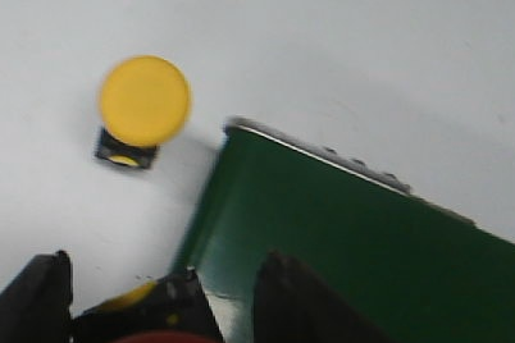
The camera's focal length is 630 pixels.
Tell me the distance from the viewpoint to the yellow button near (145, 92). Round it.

Around 25 cm

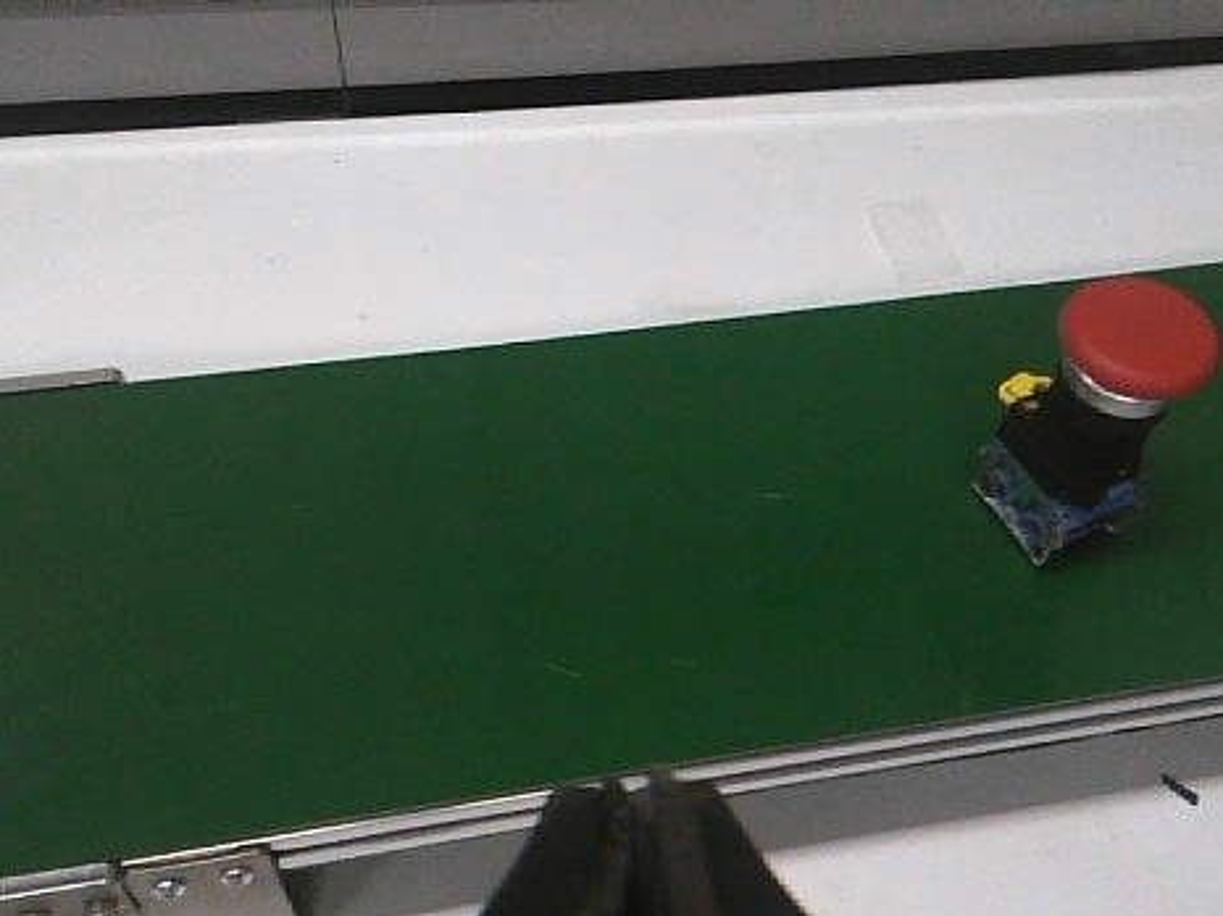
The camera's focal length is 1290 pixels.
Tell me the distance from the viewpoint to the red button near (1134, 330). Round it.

Around 31 cm

